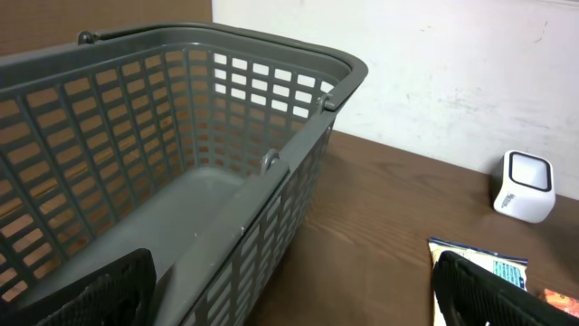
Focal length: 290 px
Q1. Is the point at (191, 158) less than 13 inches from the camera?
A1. no

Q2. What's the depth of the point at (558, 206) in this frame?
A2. Depth: 23.7 inches.

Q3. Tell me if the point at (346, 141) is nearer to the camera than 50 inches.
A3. yes

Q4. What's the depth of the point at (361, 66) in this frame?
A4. The camera is 13.2 inches from the point at (361, 66).

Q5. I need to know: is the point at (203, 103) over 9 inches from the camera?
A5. yes

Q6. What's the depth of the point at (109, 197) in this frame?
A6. Roughly 15.7 inches from the viewpoint.

